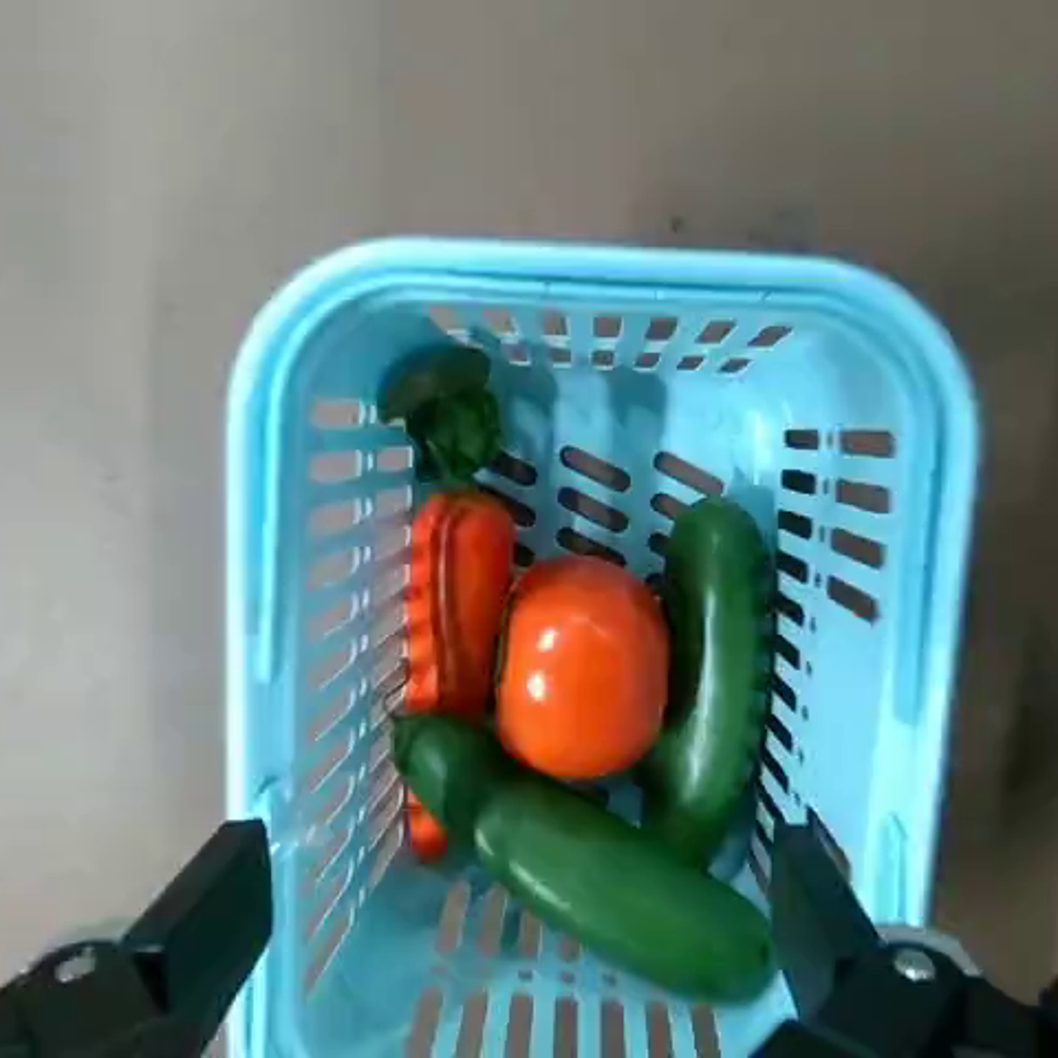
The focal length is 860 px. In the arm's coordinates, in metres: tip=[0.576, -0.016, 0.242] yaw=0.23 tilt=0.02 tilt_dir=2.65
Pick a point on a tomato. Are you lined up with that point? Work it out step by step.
Tomato: pixel (583, 684)
Going straight down, the gripper lands at: (559, 637)
Offset right in the image ≈ 0.009 m
Offset up in the image ≈ -0.018 m
Image right, in the arm's axes = (cos(yaw), sin(yaw)) = (cos(0.23), sin(0.23)) = (0.974, 0.228)
Image up, in the arm's axes = (-sin(yaw), cos(yaw)) = (-0.228, 0.974)
Move = offset right · image right + offset up · image up = 0.009 · (0.974, 0.228) + (-0.018) · (-0.228, 0.974) = (0.013, -0.015) m
Goal = tip + move = (0.576, -0.016) + (0.013, -0.015) = (0.589, -0.031) m
Length of the move = √(0.013² + (-0.015)²) = 0.01985 m
Lined up (within 0.02 m)? 0.01985 < 0.02, so yes
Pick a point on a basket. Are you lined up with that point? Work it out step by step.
Basket: pixel (794, 386)
Going straight down, the gripper lands at: (559, 637)
Offset right in the image ≈ 0.085 m
Offset up in the image ≈ 0.090 m
Image right, in the arm's axes = (cos(yaw), sin(yaw)) = (cos(0.23), sin(0.23)) = (0.974, 0.228)
Image up, in the arm's axes = (-sin(yaw), cos(yaw)) = (-0.228, 0.974)
Move = offset right · image right + offset up · image up = 0.085 · (0.974, 0.228) + 0.090 · (-0.228, 0.974) = (0.062, 0.107) m
Goal = tip + move = (0.576, -0.016) + (0.062, 0.107) = (0.638, 0.091) m
Length of the move = √(0.062² + 0.107²) = 0.124 m
Lined up (within 0.02 m)? 0.124 ≥ 0.02, so no
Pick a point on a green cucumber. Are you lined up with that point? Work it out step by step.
Green cucumber: pixel (602, 882)
Going straight down, the gripper lands at: (559, 637)
Offset right in the image ≈ 0.015 m
Offset up in the image ≈ -0.092 m
Image right, in the arm's axes = (cos(yaw), sin(yaw)) = (cos(0.23), sin(0.23)) = (0.974, 0.228)
Image up, in the arm's axes = (-sin(yaw), cos(yaw)) = (-0.228, 0.974)
Move = offset right · image right + offset up · image up = 0.015 · (0.974, 0.228) + (-0.092) · (-0.228, 0.974) = (0.036, -0.086) m
Goal = tip + move = (0.576, -0.016) + (0.036, -0.086) = (0.612, -0.102) m
Length of the move = √(0.036² + (-0.086)²) = 0.093 m
Lined up (within 0.02 m)? 0.093 ≥ 0.02, so no
